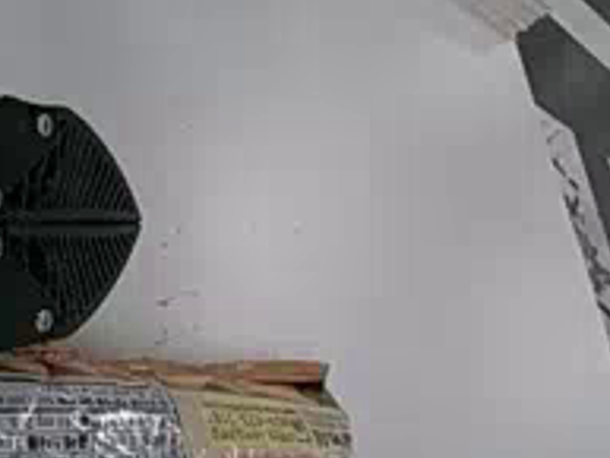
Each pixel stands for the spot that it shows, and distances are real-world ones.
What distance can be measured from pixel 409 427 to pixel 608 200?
9.737 feet

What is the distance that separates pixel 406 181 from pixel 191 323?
0.626 ft

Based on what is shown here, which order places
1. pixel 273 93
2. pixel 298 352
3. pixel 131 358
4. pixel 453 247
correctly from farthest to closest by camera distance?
pixel 453 247, pixel 273 93, pixel 298 352, pixel 131 358

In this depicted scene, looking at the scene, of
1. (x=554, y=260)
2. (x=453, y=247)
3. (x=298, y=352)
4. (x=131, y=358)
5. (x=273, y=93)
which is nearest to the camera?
(x=131, y=358)

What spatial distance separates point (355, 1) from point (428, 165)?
0.411ft

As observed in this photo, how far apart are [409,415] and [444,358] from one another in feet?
0.159

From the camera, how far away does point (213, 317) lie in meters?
0.274

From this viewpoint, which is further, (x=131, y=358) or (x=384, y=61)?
(x=384, y=61)

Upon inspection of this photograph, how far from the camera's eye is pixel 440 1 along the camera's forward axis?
0.566 m

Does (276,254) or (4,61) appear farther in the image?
(276,254)

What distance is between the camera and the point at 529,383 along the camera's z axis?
40.9 cm

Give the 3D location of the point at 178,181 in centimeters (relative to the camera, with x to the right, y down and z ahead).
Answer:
(-5.3, -2.0, 29.2)

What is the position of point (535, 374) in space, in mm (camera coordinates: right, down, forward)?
(143, 90, 420)

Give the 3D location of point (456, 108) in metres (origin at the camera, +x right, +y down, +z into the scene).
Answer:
(0.112, -0.089, 0.500)

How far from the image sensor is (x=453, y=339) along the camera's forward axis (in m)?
0.377

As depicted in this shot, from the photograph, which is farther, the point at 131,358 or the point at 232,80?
the point at 232,80

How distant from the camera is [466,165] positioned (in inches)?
18.66

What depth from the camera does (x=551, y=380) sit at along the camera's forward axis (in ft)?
1.408

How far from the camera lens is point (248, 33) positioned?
0.367 m

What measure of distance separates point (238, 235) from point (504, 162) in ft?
0.946

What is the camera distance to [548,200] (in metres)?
0.548

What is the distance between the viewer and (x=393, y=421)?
1.041 ft

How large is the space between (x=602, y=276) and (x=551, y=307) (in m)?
2.305
